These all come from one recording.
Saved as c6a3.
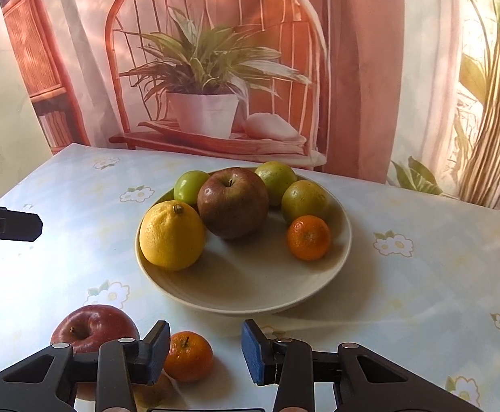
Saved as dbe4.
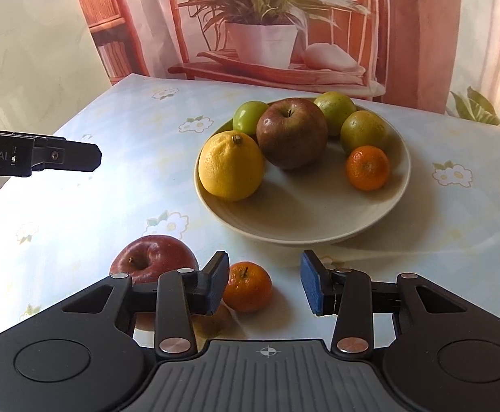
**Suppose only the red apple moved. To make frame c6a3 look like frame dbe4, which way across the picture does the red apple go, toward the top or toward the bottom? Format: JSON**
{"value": "toward the top"}

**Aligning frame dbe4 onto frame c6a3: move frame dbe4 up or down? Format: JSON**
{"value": "down"}

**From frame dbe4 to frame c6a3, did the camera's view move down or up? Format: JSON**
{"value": "up"}

